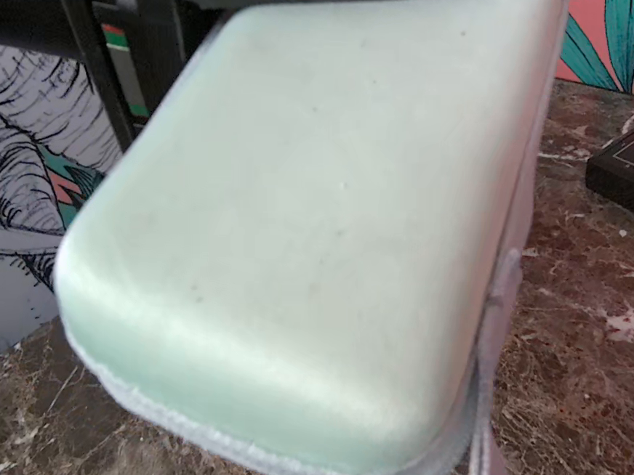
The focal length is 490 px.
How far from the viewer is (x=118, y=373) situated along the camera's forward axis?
0.289 feet

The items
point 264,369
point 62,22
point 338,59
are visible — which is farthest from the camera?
point 62,22

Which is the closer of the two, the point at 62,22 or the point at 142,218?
the point at 142,218

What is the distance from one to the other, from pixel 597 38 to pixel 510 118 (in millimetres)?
524

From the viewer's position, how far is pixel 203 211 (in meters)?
0.091

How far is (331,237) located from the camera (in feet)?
0.291

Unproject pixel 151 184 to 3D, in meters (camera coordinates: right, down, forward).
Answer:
(-0.030, -0.009, 0.093)

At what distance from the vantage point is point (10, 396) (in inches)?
17.09

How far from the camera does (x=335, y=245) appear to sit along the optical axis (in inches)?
3.46

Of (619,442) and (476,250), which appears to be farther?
(619,442)

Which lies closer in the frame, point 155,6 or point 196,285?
point 196,285

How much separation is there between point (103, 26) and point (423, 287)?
0.100 meters

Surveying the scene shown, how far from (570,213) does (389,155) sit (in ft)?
1.154

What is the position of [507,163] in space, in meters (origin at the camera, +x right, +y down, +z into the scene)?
(0.041, -0.015, 0.103)

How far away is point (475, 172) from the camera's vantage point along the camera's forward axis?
0.098m

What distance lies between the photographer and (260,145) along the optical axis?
9.8 cm

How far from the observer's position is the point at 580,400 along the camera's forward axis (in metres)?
0.278

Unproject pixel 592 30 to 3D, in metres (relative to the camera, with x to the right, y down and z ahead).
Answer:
(0.305, -0.211, 0.522)

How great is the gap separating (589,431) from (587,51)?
43.4 cm

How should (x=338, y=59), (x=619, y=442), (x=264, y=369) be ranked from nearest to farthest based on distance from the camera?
(x=264, y=369), (x=338, y=59), (x=619, y=442)

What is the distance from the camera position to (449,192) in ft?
0.312

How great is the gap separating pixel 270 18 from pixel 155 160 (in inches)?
1.70

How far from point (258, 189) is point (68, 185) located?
1.567 feet
